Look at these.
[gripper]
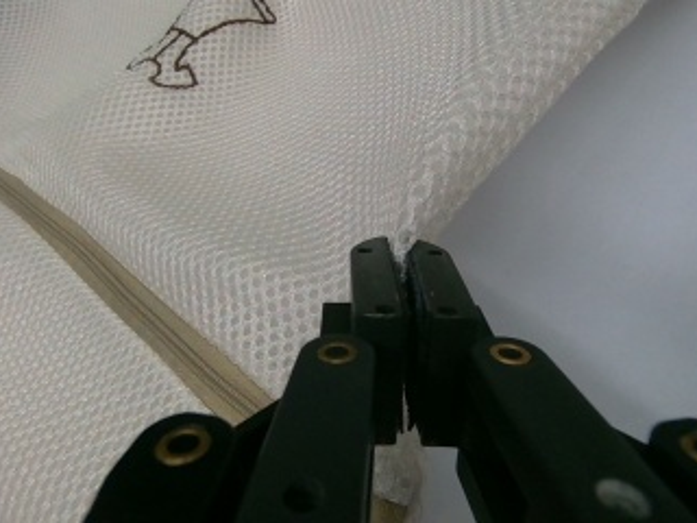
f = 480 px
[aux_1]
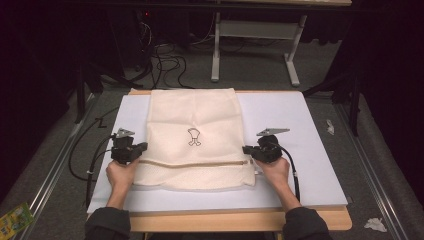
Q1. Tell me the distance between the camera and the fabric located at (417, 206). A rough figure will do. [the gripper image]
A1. 5 inches

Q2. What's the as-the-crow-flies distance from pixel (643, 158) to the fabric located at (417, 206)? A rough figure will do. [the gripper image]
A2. 4 inches

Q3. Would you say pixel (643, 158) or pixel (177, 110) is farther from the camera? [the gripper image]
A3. pixel (177, 110)

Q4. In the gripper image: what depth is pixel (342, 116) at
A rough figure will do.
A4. 8 inches

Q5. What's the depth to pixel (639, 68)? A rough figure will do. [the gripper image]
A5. 7 inches

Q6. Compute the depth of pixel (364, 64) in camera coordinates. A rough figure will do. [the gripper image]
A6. 8 inches

